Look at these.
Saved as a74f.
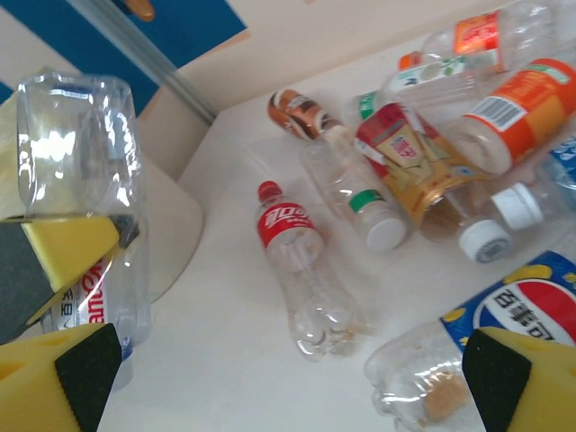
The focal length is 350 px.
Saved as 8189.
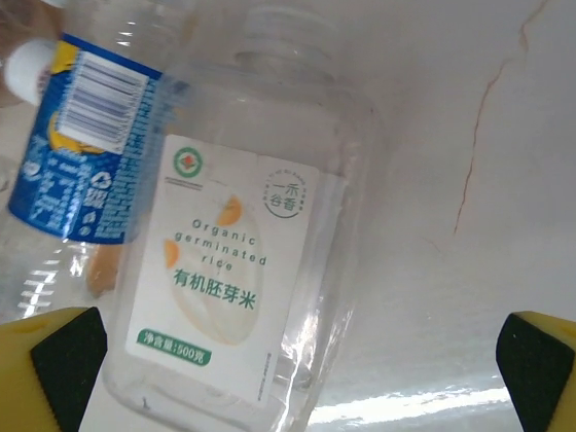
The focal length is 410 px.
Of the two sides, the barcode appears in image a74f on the right.
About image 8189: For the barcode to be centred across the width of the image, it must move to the right.
